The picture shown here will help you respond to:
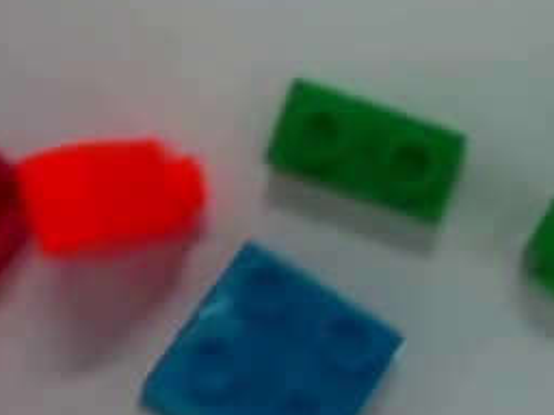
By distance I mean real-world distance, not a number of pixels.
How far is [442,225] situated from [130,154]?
5.4 cm

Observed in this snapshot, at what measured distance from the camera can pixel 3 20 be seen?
23.8cm

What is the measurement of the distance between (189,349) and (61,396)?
0.116 feet

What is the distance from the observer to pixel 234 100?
231 millimetres

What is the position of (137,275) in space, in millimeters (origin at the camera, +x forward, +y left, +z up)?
(232, 24, -12)

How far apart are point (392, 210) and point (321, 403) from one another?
0.038 metres

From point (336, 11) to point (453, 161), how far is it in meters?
0.036

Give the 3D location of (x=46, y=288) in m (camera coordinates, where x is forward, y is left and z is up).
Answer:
(0.234, 0.040, -0.014)

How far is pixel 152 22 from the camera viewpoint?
9.21 inches

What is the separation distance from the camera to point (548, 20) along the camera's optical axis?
0.736 feet

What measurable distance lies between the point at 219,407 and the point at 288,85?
5.9 centimetres

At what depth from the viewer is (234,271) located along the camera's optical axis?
0.216 metres

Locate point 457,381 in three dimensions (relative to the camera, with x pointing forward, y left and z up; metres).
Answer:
(0.223, -0.031, -0.030)

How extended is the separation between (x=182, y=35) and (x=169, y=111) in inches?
0.54

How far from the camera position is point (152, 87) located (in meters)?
0.233

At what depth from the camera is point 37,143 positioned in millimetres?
236

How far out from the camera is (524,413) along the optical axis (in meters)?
0.221

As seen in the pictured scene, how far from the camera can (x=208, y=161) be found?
0.758 feet
